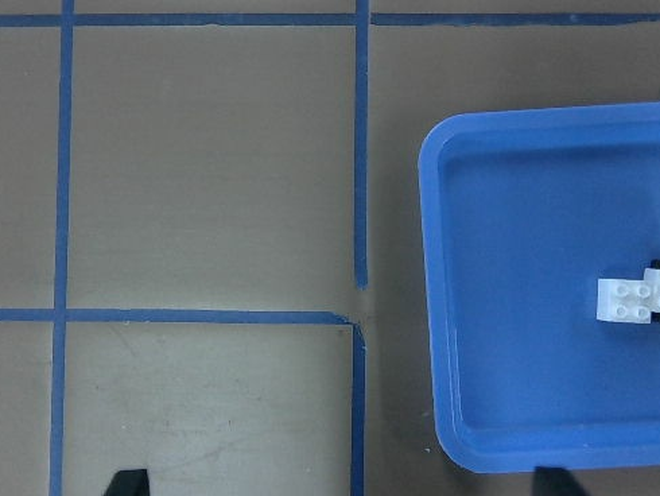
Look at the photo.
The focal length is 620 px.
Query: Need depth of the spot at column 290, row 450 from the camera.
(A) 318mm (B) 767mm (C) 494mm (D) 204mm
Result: (C)
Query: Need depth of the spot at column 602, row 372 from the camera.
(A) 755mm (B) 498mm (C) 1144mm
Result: (B)
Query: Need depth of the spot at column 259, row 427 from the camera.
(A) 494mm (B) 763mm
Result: (A)
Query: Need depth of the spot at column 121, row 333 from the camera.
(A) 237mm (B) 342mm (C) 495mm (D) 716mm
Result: (C)
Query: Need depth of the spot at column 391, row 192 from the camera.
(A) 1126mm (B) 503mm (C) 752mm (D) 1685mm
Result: (B)
